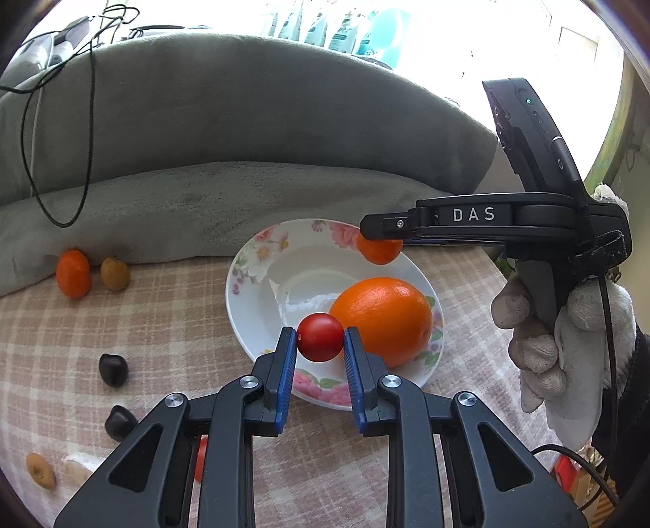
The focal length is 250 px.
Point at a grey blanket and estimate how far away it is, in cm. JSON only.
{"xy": [243, 142], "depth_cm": 20.3}
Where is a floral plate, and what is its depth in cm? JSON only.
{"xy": [252, 260], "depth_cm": 19.4}
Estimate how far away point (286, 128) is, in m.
0.207
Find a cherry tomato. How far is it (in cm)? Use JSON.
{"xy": [319, 337], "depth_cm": 11.7}
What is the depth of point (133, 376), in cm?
12.8
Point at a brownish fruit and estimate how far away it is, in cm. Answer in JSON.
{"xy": [115, 274], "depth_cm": 15.6}
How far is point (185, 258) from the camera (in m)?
0.206
